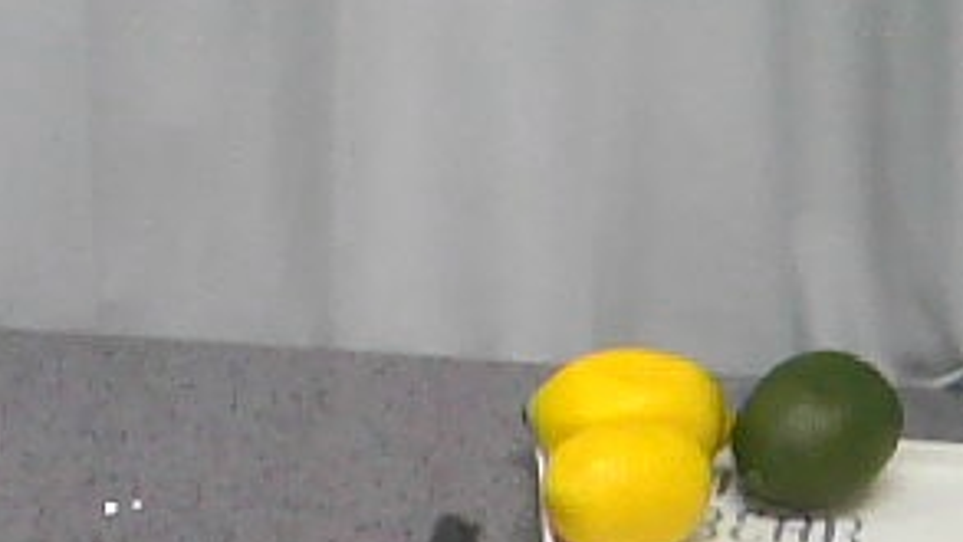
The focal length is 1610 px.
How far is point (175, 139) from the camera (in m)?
0.804
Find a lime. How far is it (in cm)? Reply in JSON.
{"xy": [820, 425], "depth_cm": 68.9}
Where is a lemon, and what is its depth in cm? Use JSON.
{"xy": [629, 487], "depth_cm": 64.7}
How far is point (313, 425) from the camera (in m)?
0.774
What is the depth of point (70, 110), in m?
0.796
